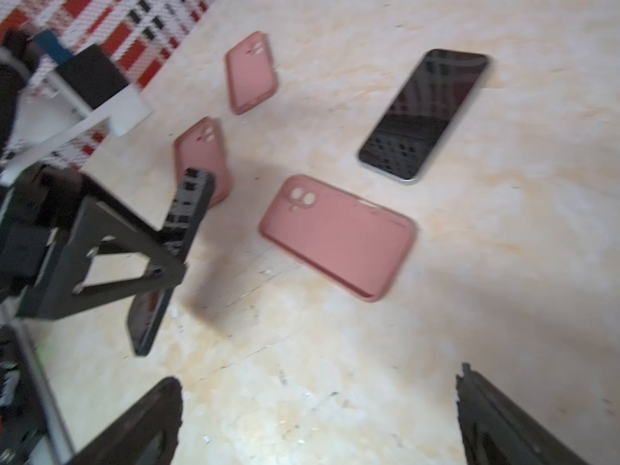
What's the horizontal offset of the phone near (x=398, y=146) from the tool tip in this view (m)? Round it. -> right 0.08 meters
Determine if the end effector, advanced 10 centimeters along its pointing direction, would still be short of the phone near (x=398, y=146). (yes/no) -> yes
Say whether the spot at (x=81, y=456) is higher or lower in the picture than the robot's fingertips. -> lower
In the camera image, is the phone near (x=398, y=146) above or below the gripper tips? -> above
